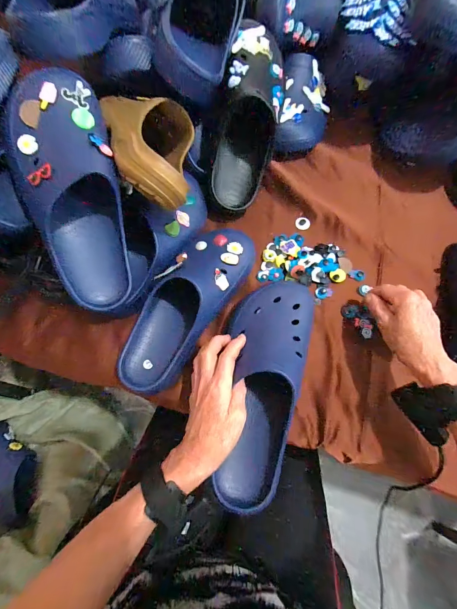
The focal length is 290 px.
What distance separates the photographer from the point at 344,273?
1.557ft

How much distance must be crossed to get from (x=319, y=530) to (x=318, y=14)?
34.11 inches

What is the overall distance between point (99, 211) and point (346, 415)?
418mm

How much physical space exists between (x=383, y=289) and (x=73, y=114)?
445 millimetres

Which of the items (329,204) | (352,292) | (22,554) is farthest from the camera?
(22,554)

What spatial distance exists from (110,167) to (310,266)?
0.32 meters

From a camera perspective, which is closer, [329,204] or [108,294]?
[108,294]

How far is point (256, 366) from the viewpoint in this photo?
0.35 metres

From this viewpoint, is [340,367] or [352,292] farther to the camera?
[352,292]

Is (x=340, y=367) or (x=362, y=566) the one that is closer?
(x=340, y=367)

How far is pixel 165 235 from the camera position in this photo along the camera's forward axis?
43.6cm

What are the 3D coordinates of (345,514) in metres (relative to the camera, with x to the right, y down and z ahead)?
(0.346, 0.619, 0.859)

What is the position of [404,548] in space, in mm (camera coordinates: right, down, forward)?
(494, 688, 819)

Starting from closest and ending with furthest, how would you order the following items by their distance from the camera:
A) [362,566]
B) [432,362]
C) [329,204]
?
1. [432,362]
2. [329,204]
3. [362,566]

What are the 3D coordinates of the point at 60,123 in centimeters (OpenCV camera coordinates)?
(-19.8, -21.2, 34.2)

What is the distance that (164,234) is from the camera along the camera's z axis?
435 millimetres

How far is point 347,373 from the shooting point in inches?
16.56

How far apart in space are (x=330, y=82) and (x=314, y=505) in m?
0.76

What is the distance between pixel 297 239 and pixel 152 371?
32.0 centimetres

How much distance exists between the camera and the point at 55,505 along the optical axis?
0.70 m

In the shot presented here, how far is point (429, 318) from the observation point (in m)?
0.35

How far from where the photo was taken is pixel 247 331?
15.30 inches

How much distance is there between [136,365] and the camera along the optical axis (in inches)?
15.96
